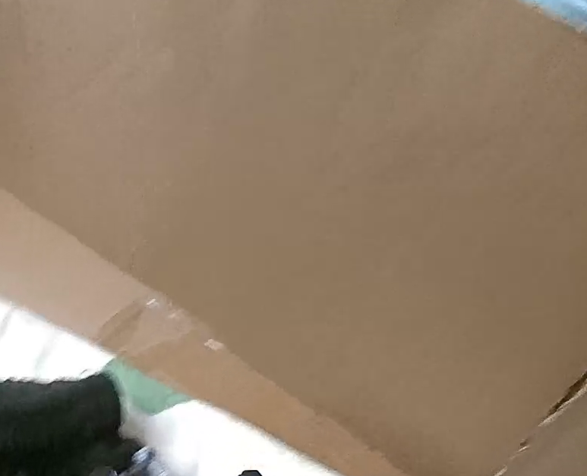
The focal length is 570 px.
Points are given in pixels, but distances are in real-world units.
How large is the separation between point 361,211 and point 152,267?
147 millimetres

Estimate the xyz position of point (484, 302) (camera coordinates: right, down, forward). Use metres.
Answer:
(0.066, 0.020, 0.185)

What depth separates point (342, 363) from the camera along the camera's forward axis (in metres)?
0.247

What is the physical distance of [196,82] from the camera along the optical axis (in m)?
0.227

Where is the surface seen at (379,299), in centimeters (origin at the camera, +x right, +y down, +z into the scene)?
(3.3, 2.3, 21.7)

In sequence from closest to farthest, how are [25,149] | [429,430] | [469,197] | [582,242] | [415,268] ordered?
[582,242], [469,197], [415,268], [429,430], [25,149]

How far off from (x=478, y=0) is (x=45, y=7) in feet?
0.714

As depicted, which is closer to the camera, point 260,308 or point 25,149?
point 260,308

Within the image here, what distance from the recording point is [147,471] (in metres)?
0.202

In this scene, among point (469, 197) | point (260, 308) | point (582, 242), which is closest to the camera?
point (582, 242)

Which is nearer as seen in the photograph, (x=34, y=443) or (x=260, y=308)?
(x=34, y=443)

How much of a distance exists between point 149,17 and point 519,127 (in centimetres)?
15.5

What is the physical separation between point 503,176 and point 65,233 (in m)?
0.281

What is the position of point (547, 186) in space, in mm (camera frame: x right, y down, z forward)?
(74, -17, 153)

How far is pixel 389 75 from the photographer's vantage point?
173 mm

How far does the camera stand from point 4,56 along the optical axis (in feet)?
0.990

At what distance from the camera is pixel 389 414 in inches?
9.47

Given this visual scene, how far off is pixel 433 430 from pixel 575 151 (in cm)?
13.8

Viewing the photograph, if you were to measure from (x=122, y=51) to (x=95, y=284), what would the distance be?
14.2cm

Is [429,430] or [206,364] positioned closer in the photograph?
[429,430]

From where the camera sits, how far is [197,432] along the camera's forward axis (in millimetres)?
239

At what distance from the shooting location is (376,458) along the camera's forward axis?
0.838 feet

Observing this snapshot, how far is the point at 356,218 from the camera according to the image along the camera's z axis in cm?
20.8
